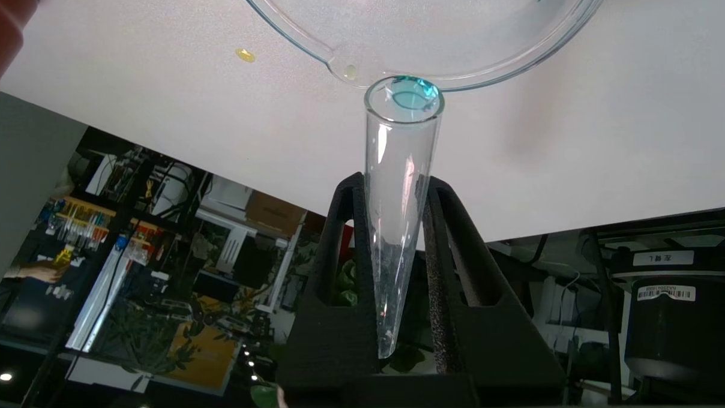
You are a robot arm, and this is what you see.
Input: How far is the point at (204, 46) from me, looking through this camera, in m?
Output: 0.21
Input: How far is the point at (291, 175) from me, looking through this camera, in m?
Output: 0.39
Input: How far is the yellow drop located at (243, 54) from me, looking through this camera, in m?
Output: 0.21
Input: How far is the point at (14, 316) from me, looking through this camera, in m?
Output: 2.49
